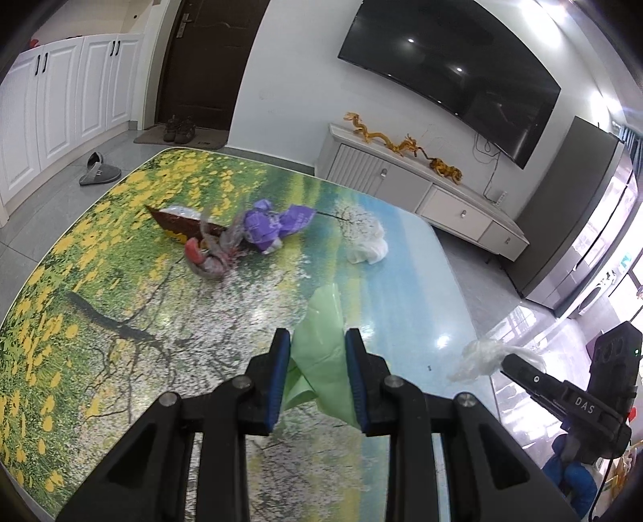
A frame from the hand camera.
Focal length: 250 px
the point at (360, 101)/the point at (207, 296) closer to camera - The point at (207, 296).
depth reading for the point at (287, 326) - 22 cm.
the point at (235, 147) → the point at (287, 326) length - 156 cm.
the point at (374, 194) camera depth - 133 cm.
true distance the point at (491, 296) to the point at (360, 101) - 151 cm.
